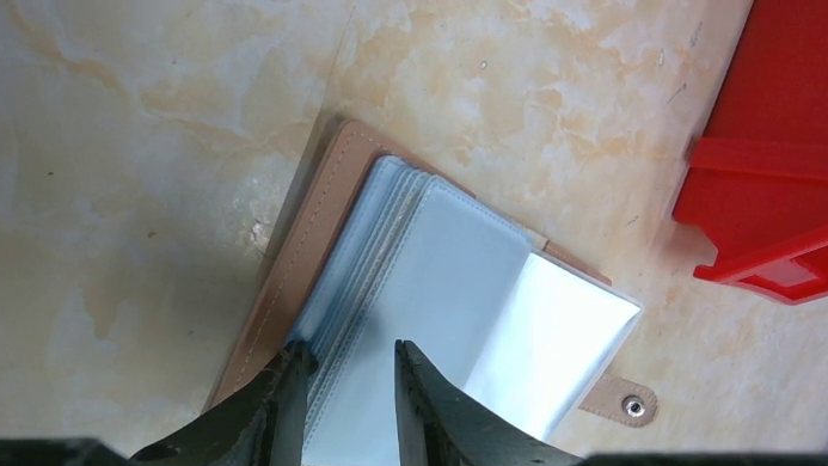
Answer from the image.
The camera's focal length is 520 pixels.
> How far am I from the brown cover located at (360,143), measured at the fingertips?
5.9 centimetres
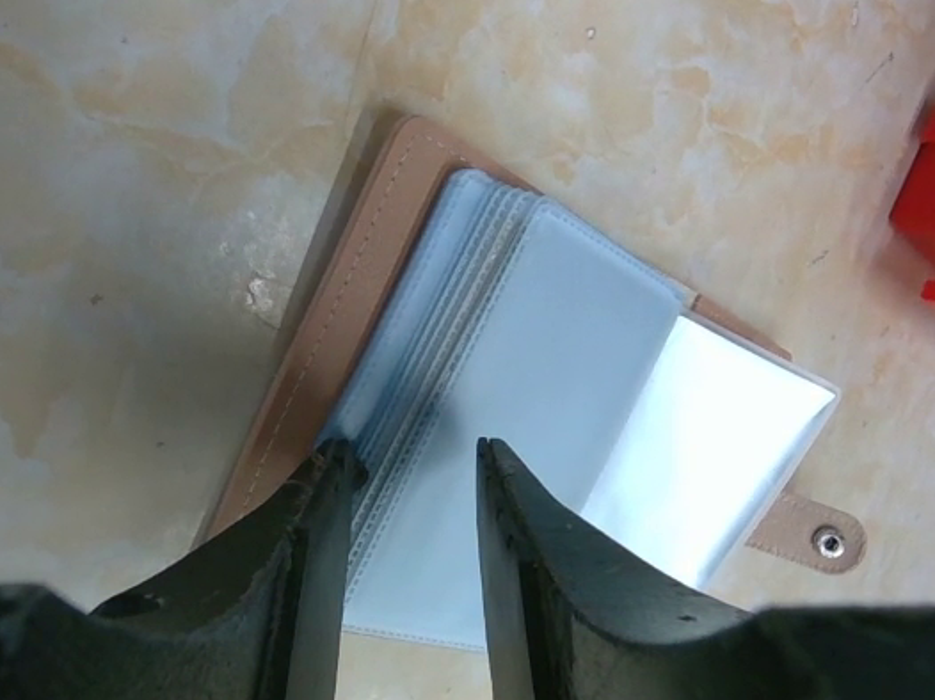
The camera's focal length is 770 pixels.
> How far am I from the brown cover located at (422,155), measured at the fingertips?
5.8 centimetres
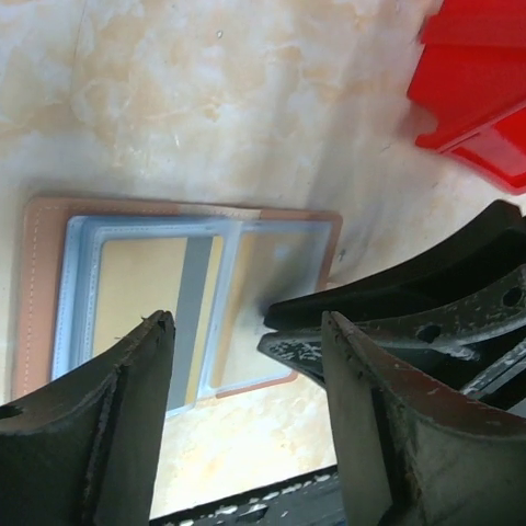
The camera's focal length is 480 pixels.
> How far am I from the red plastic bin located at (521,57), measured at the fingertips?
16.8 centimetres
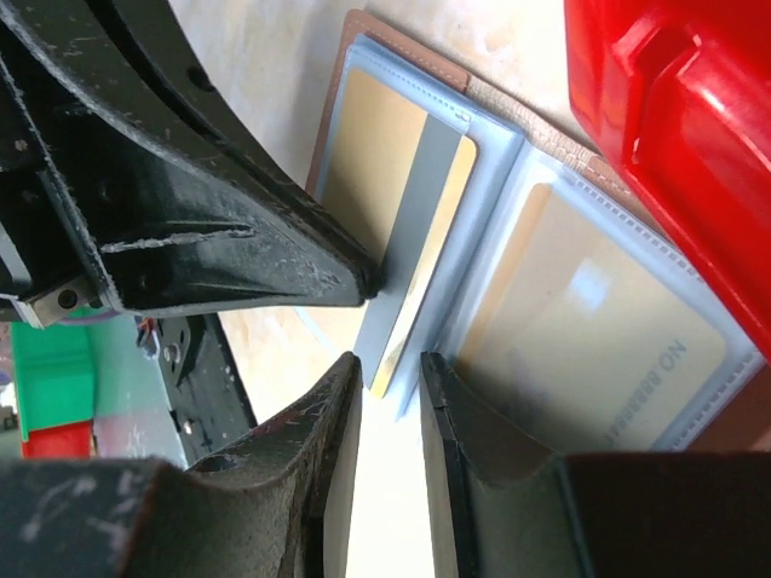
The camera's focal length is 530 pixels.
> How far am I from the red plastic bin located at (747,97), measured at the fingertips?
11.4 centimetres
